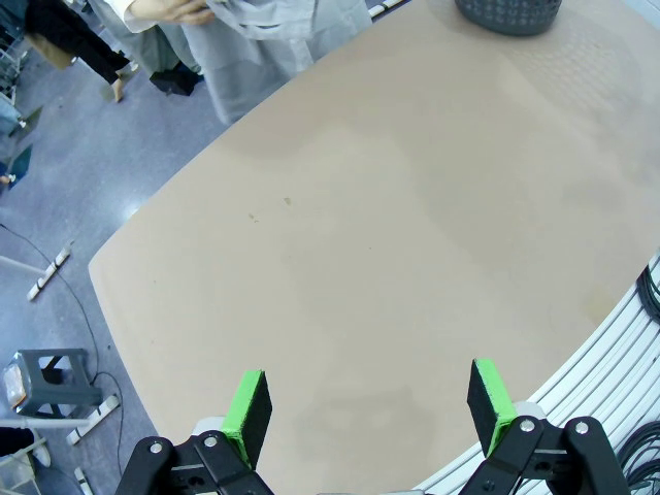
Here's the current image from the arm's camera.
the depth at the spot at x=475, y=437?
37.7 centimetres

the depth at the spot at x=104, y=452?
143.0 centimetres

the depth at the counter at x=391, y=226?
47.2 centimetres

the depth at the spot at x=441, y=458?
38.0 centimetres

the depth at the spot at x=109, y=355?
154.9 centimetres

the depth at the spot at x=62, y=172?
202.4 centimetres

